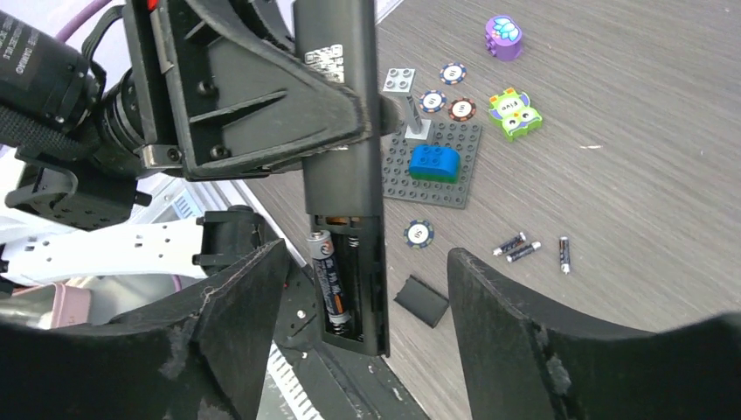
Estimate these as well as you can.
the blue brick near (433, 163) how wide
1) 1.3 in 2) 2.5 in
2
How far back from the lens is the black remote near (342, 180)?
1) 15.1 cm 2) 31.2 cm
1
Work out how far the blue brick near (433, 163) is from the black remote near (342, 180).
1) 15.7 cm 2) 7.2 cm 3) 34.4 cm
3
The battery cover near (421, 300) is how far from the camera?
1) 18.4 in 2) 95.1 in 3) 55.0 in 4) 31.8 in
1
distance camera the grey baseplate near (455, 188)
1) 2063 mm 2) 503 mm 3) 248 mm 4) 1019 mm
2
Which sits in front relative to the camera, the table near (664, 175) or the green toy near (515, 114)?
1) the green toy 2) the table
2
